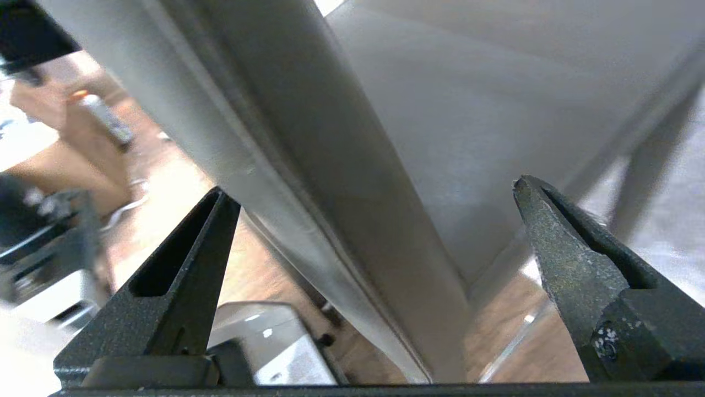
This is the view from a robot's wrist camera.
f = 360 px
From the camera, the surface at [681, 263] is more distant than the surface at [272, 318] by 118 mm.
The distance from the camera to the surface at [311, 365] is 511 mm.
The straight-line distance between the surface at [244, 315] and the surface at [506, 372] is 482 mm.
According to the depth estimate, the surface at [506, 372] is 653 mm from the camera.
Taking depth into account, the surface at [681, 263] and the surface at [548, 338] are 299 mm apart.
